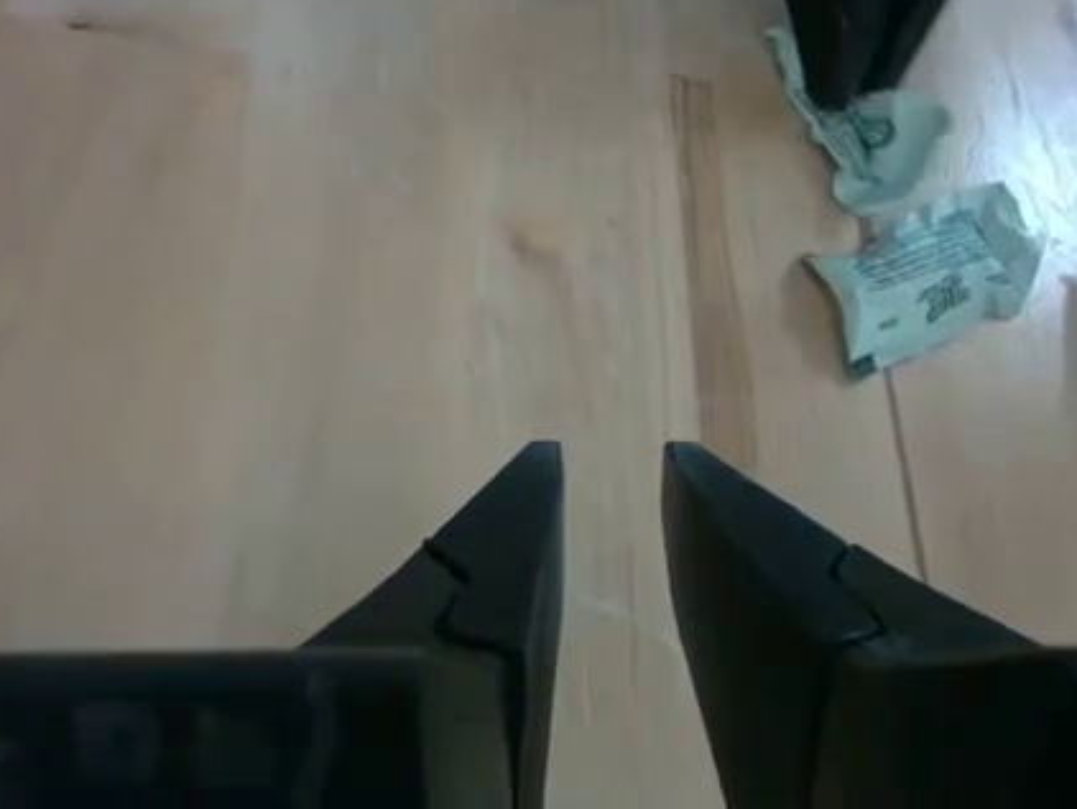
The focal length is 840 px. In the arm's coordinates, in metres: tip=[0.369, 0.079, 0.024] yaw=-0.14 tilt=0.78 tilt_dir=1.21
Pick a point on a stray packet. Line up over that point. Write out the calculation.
Stray packet: pixel (945, 271)
Going straight down, the gripper lands at: (566, 538)
Offset right in the picture ≈ 0.082 m
Offset up in the picture ≈ 0.059 m
Picture right, in the arm's axes = (cos(yaw), sin(yaw)) = (cos(-0.14), sin(-0.14)) = (0.990, -0.140)
Picture up, in the arm's axes = (-sin(yaw), cos(yaw)) = (0.140, 0.990)
Move = offset right × picture right + offset up × picture up = 0.082 × (0.990, -0.140) + 0.059 × (0.140, 0.990) = (0.089, 0.047) m
Goal = tip + move = (0.369, 0.079) + (0.089, 0.047) = (0.458, 0.126) m
Length of the move = √(0.089² + 0.047²) = 0.101 m
Lined up already (within 0.02 m)? 0.101 ≥ 0.02, so no
